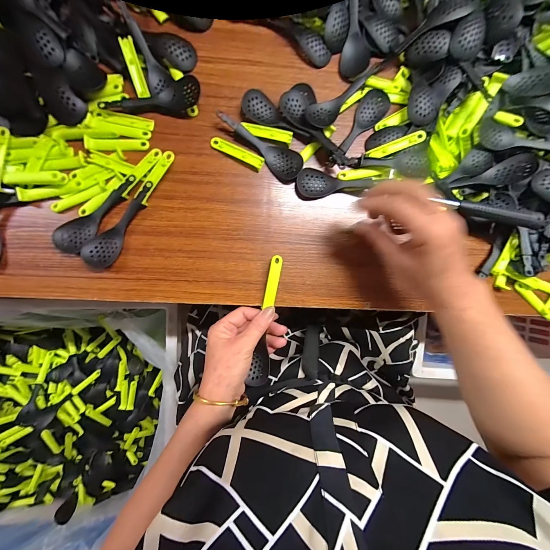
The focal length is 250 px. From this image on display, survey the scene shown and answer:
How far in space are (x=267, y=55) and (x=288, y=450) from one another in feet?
1.56

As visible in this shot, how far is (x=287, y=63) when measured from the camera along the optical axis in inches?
13.90

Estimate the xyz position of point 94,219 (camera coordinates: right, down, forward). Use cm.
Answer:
(-23.9, -7.3, 33.1)

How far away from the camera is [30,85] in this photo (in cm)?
31.9

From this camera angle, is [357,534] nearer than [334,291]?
Yes

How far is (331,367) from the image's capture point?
1.222 feet

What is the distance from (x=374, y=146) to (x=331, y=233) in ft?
0.45

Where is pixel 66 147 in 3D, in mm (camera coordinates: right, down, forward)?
(-272, -166, 326)

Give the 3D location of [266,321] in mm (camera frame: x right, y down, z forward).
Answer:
(-12, 61, 329)

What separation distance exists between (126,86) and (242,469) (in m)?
0.46

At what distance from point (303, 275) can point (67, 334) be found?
682mm

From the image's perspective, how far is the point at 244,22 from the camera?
13.71 inches

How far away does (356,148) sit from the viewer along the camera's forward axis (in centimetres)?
36.6

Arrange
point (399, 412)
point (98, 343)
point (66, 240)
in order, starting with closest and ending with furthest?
point (399, 412)
point (66, 240)
point (98, 343)

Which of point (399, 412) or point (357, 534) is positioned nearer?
point (357, 534)

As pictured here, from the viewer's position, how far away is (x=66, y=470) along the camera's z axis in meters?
0.66

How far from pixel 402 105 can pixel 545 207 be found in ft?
0.79

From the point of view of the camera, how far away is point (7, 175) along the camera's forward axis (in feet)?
1.05

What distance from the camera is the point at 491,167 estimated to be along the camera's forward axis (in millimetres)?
353

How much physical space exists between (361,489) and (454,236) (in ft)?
0.75

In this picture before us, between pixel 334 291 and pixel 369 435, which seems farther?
pixel 334 291

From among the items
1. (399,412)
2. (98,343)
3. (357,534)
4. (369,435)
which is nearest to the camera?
(357,534)

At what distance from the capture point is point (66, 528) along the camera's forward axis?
0.61 meters
